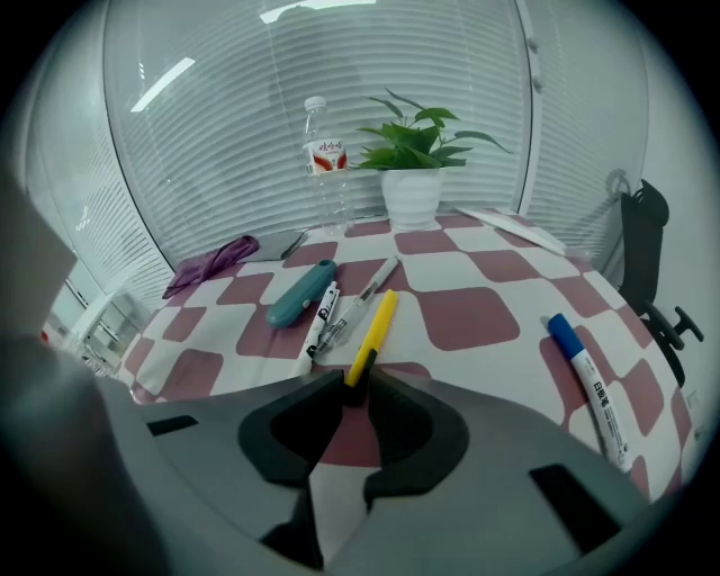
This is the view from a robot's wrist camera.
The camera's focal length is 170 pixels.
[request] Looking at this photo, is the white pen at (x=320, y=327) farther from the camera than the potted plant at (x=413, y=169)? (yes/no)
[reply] No.
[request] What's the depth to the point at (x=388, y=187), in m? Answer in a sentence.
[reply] The distance from the camera to the point at (x=388, y=187) is 0.236 meters.
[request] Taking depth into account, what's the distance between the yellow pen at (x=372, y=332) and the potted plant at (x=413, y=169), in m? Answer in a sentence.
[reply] A straight line from the yellow pen at (x=372, y=332) to the potted plant at (x=413, y=169) would be 0.215 meters long.
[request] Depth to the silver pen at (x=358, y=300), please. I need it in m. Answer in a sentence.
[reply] The photo places the silver pen at (x=358, y=300) at a depth of 0.161 meters.
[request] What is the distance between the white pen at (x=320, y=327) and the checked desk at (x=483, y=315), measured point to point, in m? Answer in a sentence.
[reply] A straight line from the white pen at (x=320, y=327) to the checked desk at (x=483, y=315) would be 0.144 meters long.
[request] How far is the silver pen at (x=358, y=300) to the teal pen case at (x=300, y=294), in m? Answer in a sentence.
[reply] A straight line from the silver pen at (x=358, y=300) to the teal pen case at (x=300, y=294) would be 0.057 meters long.
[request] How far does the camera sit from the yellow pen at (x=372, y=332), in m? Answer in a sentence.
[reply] The yellow pen at (x=372, y=332) lies at roughly 0.128 meters from the camera.
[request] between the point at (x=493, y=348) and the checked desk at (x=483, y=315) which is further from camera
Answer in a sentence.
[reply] Given the point at (x=493, y=348) and the checked desk at (x=483, y=315), the farther one from the lens is the checked desk at (x=483, y=315).
